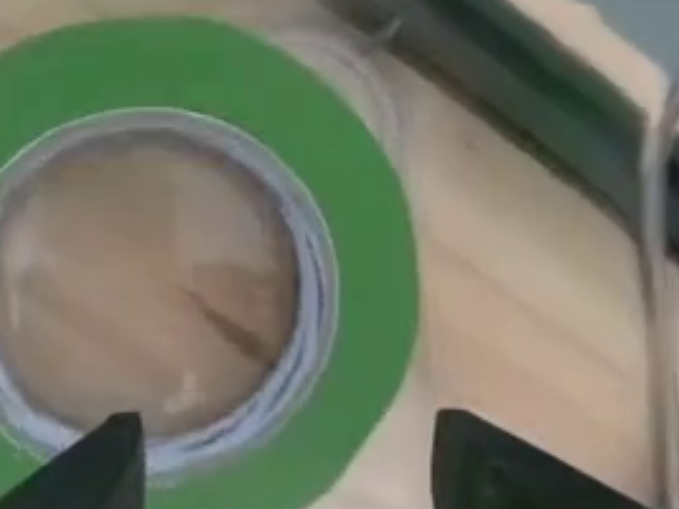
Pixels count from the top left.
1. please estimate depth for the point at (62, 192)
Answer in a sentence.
Measured from the camera, the point at (62, 192) is 19.6 centimeters away.
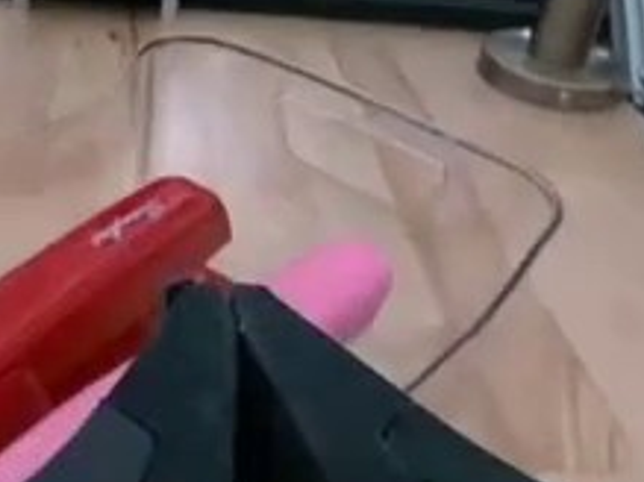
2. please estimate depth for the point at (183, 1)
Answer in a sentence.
Measured from the camera, the point at (183, 1) is 68.4 centimeters away.
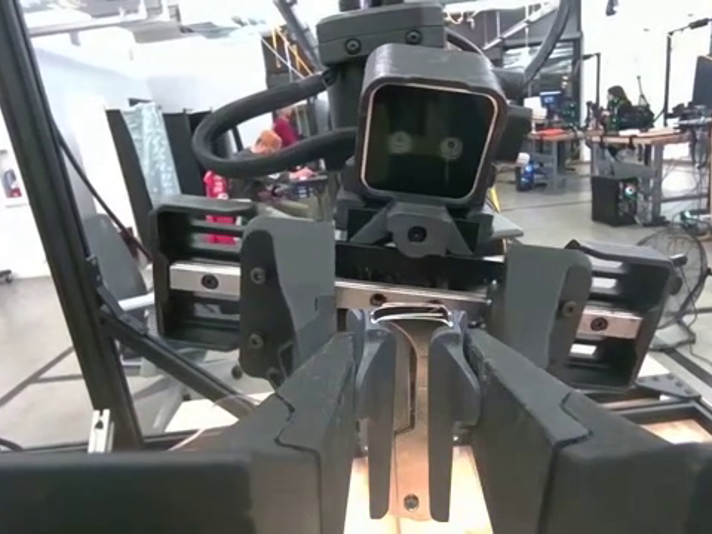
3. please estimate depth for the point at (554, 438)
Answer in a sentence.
Measured from the camera, the point at (554, 438) is 6.2 centimeters away.
